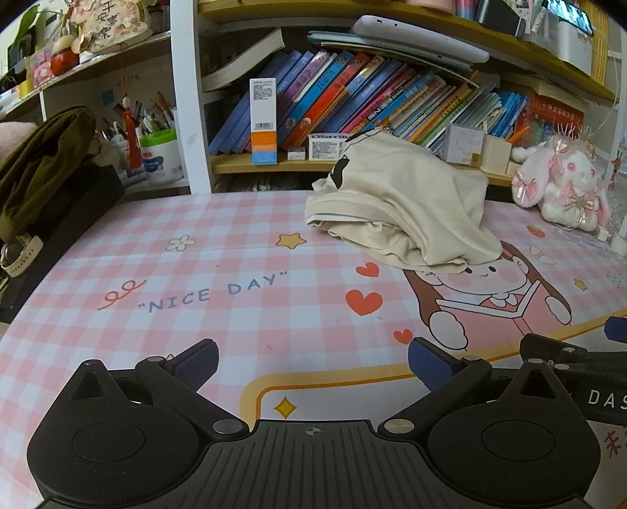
distance from camera to the spot at pixel (278, 53) ... 41 cm.
distance from camera to the spot at pixel (223, 249) ... 33 cm.
dist the spot at pixel (223, 249) to the spot at pixel (282, 297) ... 11 cm.
depth to the spot at pixel (354, 288) ... 27 cm.
